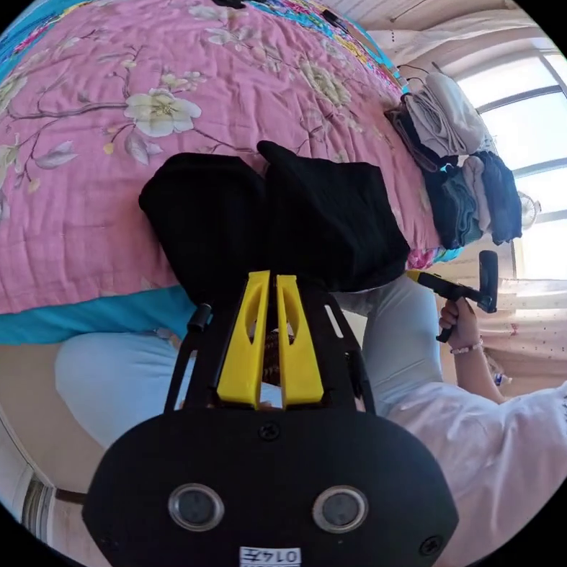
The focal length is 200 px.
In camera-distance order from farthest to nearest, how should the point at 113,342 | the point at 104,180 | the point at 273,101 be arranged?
the point at 273,101
the point at 113,342
the point at 104,180

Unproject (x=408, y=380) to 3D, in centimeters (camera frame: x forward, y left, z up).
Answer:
(32.0, -23.5, -18.5)

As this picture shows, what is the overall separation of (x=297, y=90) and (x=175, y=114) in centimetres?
28.0

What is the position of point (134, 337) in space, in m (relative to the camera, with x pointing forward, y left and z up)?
(0.218, 0.194, -0.073)

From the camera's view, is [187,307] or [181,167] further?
[187,307]

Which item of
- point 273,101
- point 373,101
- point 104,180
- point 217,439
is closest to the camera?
point 217,439

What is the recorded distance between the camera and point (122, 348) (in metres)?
0.199

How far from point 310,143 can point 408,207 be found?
1.132ft

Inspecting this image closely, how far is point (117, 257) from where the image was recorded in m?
0.170

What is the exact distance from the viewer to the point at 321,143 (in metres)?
0.318

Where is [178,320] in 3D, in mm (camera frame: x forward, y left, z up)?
(241, 136, -50)

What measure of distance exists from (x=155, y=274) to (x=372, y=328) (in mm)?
482

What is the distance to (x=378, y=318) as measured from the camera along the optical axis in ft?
1.591

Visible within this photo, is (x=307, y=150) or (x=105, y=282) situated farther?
(x=307, y=150)

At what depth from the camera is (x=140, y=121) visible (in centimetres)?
16.0

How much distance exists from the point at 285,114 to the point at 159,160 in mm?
232

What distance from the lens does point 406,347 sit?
379 mm

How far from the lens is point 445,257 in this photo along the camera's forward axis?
0.742 meters

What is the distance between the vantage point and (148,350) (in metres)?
0.221

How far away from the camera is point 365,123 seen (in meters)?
0.403

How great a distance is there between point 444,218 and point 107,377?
36.15 inches

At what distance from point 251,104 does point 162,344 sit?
0.385 meters

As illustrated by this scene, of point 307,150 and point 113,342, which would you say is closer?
point 113,342
